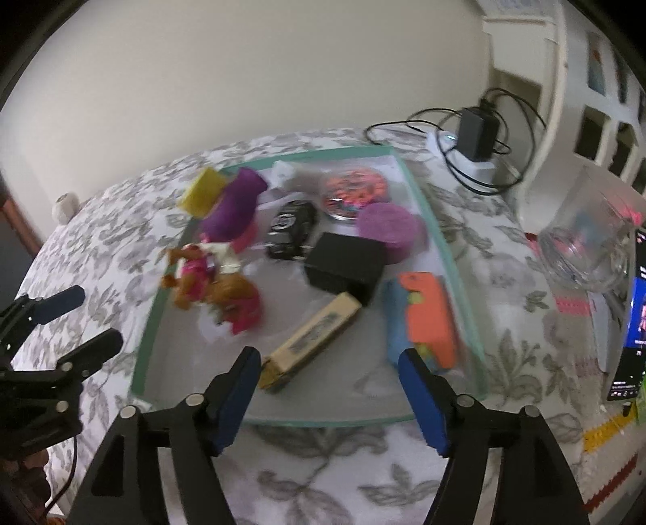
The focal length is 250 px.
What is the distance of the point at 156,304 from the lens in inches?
6.54

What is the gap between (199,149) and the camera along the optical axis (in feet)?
1.511

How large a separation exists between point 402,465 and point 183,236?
0.257 meters

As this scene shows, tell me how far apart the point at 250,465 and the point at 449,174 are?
1.204 feet

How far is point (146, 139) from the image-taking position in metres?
0.421

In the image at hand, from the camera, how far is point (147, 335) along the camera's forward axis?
0.494 ft

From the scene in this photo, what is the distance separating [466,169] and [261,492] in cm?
37.9

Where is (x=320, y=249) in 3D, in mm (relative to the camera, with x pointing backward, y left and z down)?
(-176, 5, -25)

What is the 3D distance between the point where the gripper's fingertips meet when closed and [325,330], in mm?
20

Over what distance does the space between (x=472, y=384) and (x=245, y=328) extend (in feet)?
0.495

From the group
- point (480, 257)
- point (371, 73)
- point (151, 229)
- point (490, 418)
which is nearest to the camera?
point (490, 418)

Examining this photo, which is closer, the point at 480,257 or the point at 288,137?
the point at 480,257

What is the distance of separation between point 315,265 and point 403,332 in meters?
0.073

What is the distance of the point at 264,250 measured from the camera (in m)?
0.219

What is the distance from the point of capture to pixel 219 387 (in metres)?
0.077

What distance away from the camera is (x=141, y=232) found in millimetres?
280

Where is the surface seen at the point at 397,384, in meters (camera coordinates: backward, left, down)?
(-0.142, -0.044, 0.062)

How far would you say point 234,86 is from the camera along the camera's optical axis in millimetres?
352

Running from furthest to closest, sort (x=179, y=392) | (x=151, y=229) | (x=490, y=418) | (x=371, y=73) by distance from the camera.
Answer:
(x=371, y=73) > (x=151, y=229) > (x=179, y=392) > (x=490, y=418)

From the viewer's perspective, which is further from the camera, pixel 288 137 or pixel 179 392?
pixel 288 137

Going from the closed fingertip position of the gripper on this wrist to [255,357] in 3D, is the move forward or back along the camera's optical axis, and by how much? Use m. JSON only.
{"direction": "back", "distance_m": 0.027}

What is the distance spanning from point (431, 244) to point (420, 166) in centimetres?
16.4

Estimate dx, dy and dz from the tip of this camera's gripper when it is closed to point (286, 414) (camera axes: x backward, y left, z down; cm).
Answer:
(-0.8, 2.6, 4.4)

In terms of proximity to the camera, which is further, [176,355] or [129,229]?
[129,229]

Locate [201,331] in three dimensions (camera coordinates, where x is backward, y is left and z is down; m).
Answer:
(-0.177, 0.099, 0.037)

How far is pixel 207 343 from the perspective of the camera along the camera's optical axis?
170 millimetres

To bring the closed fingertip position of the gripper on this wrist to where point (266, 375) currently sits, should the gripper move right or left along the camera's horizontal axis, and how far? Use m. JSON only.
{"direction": "left", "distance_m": 0.037}
